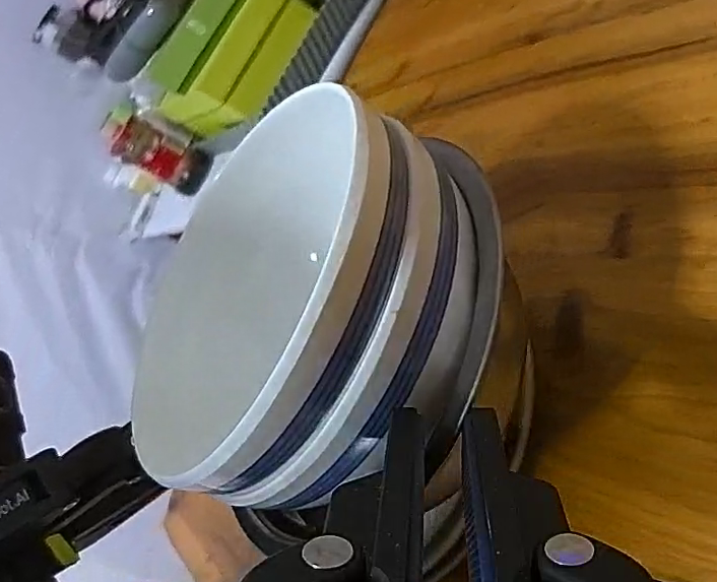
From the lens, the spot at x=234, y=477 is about 128 mm away.
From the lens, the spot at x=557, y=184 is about 256 mm away.
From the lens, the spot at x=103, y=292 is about 1188 mm away.
